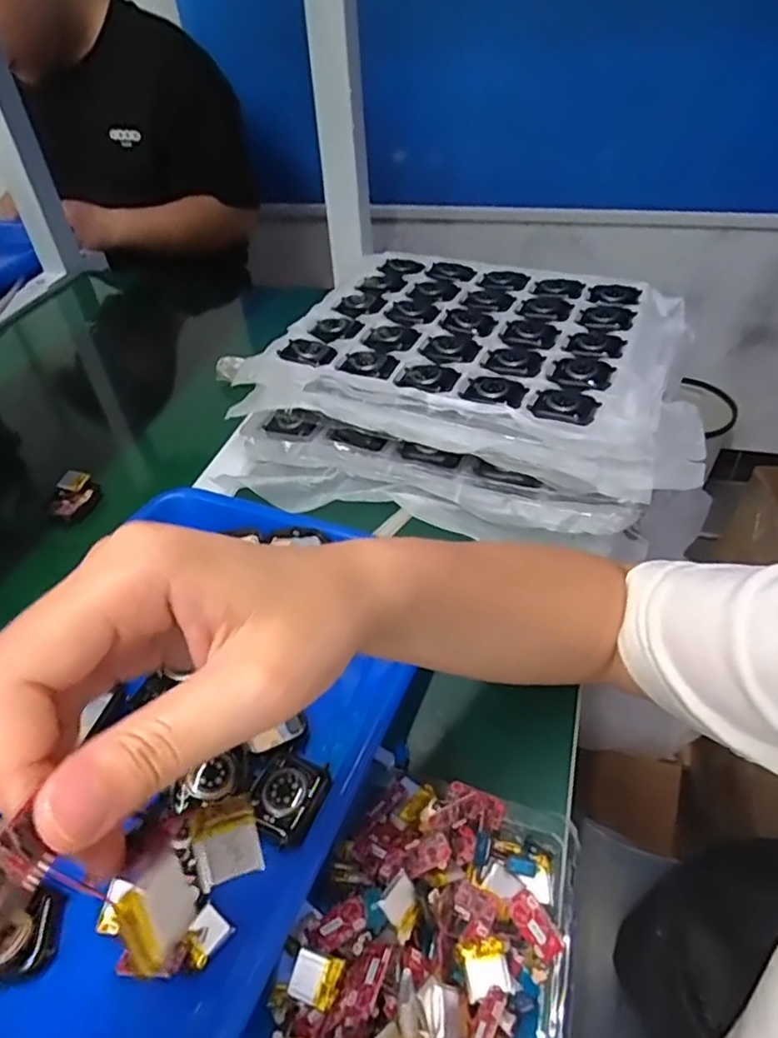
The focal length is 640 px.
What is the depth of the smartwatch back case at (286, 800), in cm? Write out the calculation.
Edge pixels: (308, 760), (266, 837)
Physical span: about 4.4 cm
Span in the image = sqrt((308 - 266)^2 + (837 - 760)^2) = 88 px
Depth = focal length * physical span / span in the image = 640 * 4.4 / 88 = 32.0 cm
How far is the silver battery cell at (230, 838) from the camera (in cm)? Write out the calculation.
Edge pixels: (215, 802), (232, 880)
Physical span: about 2.3 cm
Span in the image = sqrt((232 - 215)^2 + (880 - 802)^2) = 80 px
Depth = focal length * physical span / span in the image = 640 * 2.3 / 80 = 18.4 cm
